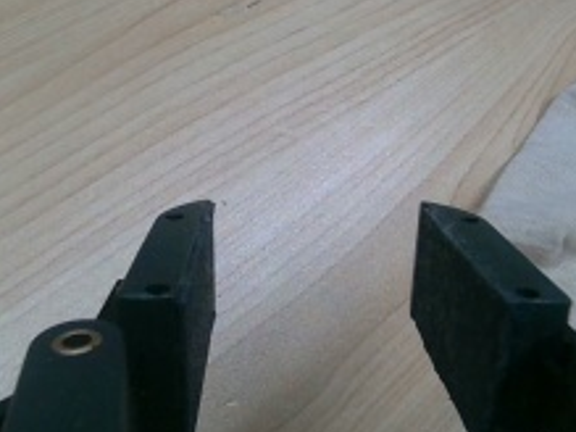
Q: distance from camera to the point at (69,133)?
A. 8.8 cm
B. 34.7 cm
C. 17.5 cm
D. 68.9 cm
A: C
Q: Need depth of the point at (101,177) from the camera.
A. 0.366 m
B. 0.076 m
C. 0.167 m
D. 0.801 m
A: C
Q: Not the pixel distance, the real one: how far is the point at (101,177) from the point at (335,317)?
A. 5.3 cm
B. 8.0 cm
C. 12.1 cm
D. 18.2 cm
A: B
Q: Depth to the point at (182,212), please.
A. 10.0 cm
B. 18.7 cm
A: A
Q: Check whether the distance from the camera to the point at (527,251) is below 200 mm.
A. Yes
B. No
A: A
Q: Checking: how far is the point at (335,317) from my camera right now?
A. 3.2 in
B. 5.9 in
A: B
